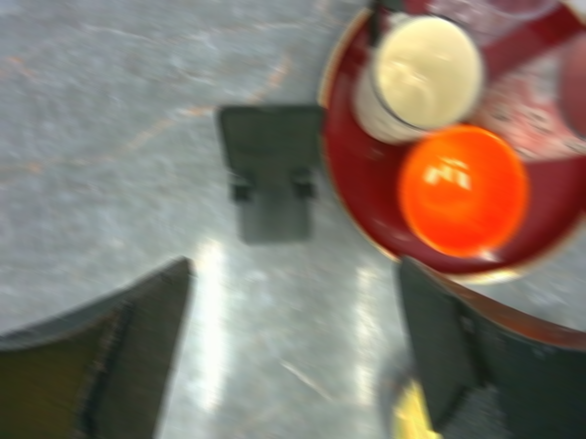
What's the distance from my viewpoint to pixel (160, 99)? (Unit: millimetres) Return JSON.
{"result_mm": 346}

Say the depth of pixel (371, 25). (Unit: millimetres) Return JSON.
{"result_mm": 318}

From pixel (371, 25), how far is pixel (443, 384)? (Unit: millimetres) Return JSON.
{"result_mm": 310}

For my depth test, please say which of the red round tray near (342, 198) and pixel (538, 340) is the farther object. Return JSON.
{"result": "red round tray near (342, 198)"}

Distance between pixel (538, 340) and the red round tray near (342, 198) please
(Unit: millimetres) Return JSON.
{"result_mm": 276}

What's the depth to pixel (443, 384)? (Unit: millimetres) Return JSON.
{"result_mm": 101}

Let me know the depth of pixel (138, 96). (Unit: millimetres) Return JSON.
{"result_mm": 344}

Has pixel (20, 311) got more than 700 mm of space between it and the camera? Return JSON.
{"result": false}

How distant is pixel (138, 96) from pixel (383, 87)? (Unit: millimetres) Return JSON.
{"result_mm": 239}

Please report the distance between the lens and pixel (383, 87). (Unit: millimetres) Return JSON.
{"result_mm": 354}

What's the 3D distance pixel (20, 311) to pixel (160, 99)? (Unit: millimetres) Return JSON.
{"result_mm": 247}

